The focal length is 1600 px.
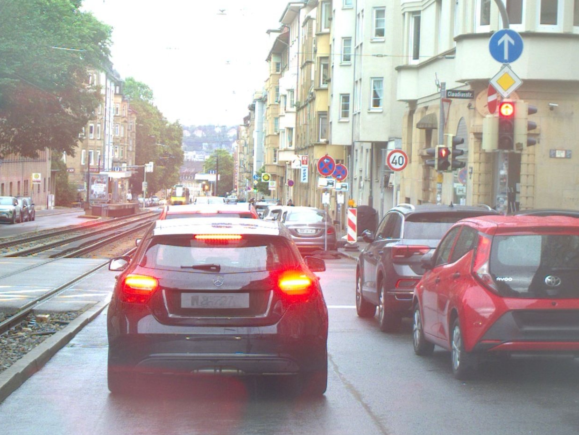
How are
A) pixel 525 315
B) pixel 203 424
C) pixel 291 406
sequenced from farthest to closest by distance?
pixel 525 315, pixel 291 406, pixel 203 424

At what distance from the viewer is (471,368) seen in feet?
46.4

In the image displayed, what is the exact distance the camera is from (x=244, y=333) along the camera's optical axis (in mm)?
12310

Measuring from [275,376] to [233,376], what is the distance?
0.47 metres

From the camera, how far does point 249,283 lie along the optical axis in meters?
12.3

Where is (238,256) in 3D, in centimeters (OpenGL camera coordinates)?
(-39, -30, -1243)

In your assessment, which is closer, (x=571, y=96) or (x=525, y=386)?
(x=525, y=386)

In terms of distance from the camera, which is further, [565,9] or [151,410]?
[565,9]

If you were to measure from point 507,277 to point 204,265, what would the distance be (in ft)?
10.2

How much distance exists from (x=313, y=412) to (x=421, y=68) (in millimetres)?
41968

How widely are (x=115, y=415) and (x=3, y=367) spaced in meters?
2.83

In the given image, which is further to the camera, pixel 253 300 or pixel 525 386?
pixel 525 386

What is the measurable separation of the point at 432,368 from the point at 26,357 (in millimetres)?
3895

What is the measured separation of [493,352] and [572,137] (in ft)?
85.5

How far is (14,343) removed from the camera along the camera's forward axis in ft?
58.8

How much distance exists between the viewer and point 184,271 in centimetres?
1241

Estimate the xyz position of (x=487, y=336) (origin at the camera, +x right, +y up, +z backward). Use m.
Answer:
(1.72, -1.03, -13.96)

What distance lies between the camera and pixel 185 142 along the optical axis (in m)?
12.3

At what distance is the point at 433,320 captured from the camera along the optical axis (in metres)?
16.3

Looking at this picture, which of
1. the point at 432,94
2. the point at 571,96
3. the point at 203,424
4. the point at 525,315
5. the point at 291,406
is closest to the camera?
the point at 203,424

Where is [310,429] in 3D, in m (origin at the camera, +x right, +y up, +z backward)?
(0.15, -1.51, -11.46)

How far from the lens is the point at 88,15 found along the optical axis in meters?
79.5

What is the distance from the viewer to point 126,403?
12239 millimetres
